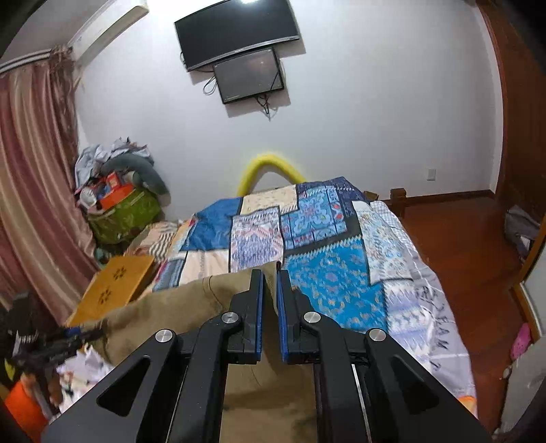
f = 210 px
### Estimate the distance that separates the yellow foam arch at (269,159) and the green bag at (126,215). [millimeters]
1116 mm

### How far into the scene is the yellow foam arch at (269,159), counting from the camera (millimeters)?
1370 mm

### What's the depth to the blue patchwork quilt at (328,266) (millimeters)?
508 mm

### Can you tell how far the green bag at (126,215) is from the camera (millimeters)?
1305 mm

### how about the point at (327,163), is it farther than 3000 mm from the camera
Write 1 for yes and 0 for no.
0

